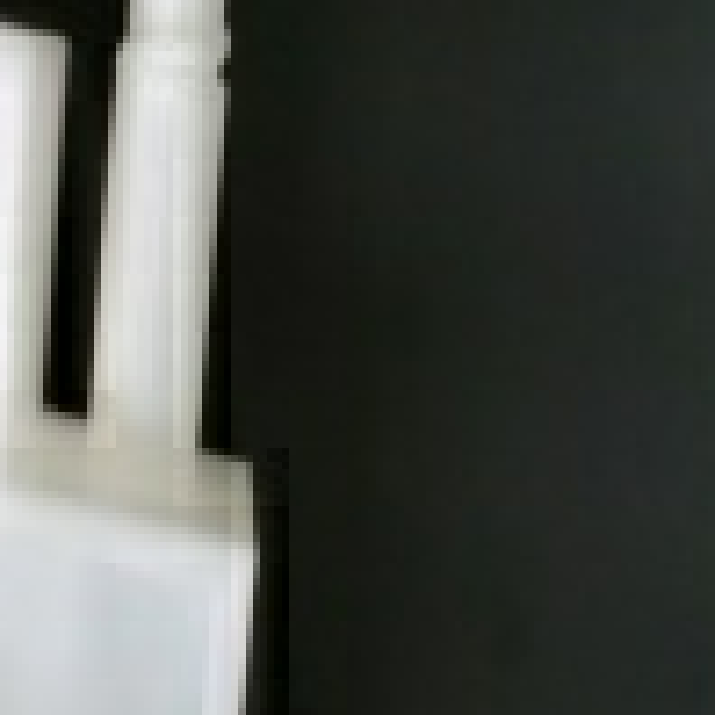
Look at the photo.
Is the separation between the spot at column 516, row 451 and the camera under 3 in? no
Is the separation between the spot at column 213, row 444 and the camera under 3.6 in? no
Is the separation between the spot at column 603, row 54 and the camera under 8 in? yes
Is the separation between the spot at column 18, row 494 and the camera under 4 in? no
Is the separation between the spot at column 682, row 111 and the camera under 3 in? no
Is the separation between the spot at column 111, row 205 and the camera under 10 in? yes
